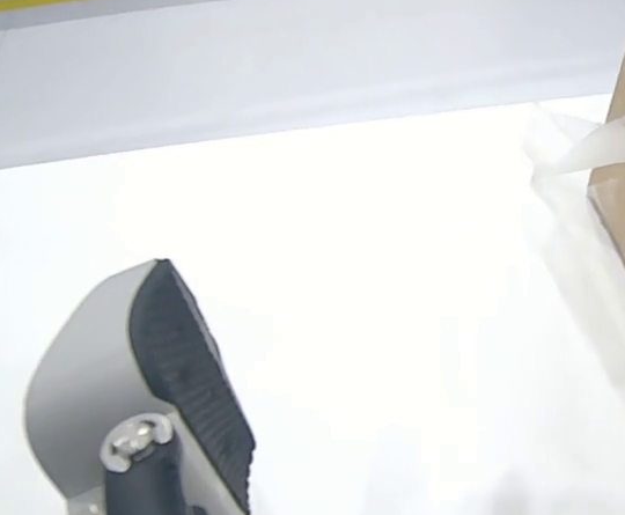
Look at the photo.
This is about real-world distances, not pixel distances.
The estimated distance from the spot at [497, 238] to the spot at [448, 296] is 5.1 centimetres.
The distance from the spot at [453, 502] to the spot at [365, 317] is 10.4 centimetres.
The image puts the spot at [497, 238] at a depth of 30.9 centimetres.
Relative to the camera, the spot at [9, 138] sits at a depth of 149.1 centimetres.
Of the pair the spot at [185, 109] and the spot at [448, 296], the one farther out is the spot at [185, 109].
